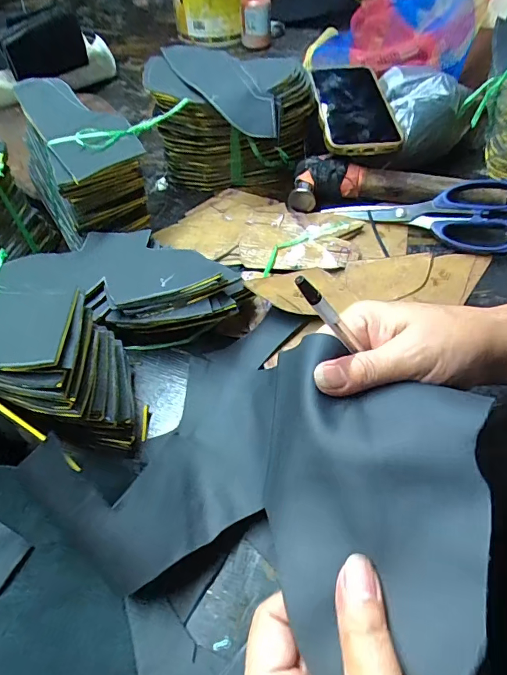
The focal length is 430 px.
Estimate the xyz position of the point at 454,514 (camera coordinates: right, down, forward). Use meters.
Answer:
(0.092, 0.081, 0.199)

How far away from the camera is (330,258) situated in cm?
42.1

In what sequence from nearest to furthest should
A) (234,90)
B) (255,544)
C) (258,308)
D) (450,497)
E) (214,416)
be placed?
1. (450,497)
2. (255,544)
3. (214,416)
4. (258,308)
5. (234,90)

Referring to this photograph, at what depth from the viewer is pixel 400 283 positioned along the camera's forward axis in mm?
402

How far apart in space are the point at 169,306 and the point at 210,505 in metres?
0.15

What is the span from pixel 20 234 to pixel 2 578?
0.30 meters

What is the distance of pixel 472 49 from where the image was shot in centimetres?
54.9

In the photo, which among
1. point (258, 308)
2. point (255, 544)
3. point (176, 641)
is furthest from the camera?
point (258, 308)

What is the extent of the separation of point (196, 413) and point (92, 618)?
0.14 meters

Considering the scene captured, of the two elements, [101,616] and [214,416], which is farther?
[214,416]

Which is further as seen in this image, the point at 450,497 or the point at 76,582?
the point at 76,582

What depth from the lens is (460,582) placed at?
187mm

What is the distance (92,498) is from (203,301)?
16.5 cm

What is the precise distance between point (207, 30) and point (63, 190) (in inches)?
21.73

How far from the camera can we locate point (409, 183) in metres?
0.46

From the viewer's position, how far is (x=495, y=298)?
0.39 metres

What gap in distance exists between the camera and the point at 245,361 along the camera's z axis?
14.11 inches

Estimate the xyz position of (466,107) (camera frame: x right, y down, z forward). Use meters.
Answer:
(0.235, -0.255, 0.478)

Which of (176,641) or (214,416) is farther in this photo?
(214,416)

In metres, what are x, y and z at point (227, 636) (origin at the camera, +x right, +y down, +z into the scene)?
(-0.015, 0.172, 0.249)

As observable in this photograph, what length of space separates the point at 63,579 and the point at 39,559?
0.02m

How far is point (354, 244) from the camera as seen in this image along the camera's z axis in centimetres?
43.6

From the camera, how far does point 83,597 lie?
0.25 meters
